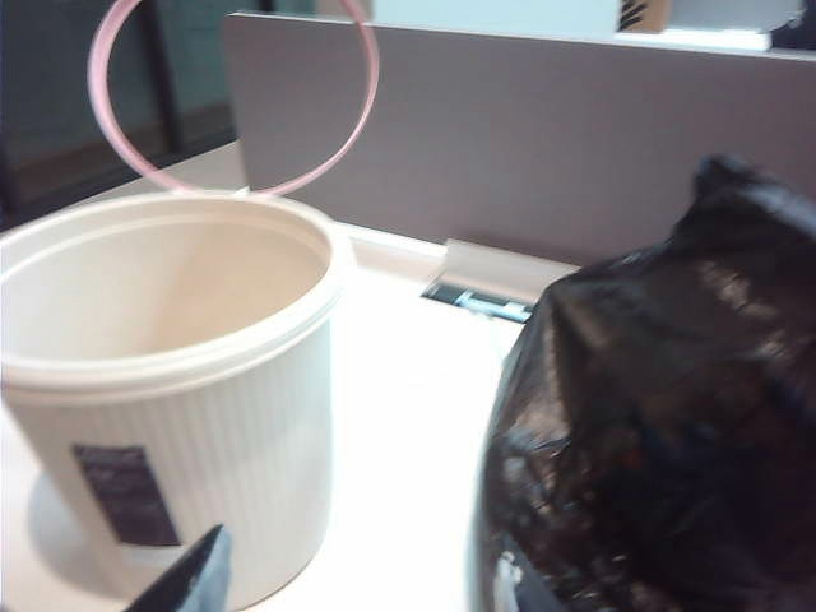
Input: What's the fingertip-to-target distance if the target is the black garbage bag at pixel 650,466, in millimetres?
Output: Roughly 333 millimeters
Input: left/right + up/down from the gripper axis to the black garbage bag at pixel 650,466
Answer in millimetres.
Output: 158 millimeters right / 206 millimeters down
